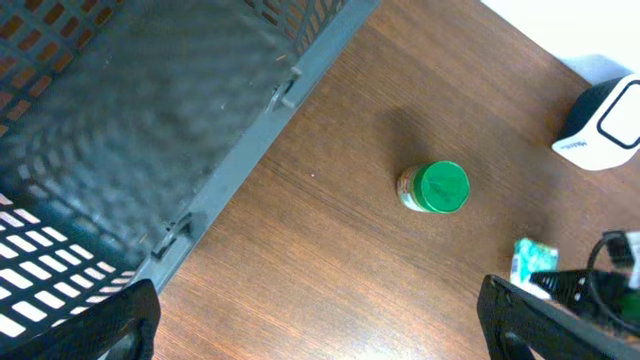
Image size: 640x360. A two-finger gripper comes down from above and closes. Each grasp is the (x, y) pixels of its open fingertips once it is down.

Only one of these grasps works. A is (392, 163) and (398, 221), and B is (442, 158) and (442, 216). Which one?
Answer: B

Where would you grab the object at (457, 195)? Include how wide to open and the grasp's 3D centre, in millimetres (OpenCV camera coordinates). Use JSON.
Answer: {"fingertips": [[430, 156], [434, 219]], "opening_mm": 84, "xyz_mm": [150, 10, 436]}

